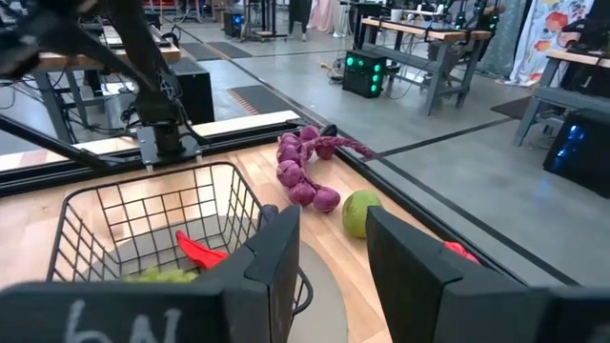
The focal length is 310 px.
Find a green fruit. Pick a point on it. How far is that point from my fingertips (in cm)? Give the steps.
Where the fingertips would meet: at (333, 222), depth ≈ 10.9 cm
Green fruit: at (355, 222), depth ≈ 49.5 cm
Forward = object depth − fingertip depth = 49.5 − 10.9 = 38.6 cm
Right of the fingertips ≈ 7.2 cm
Down from the fingertips ≈ 6.6 cm
Total distance = √(forward² + right² + down²) = √(38.6² + 7.2² + 6.6²) = 39.8 cm
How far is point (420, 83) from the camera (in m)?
4.39
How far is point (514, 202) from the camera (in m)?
2.22
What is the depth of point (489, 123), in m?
3.58
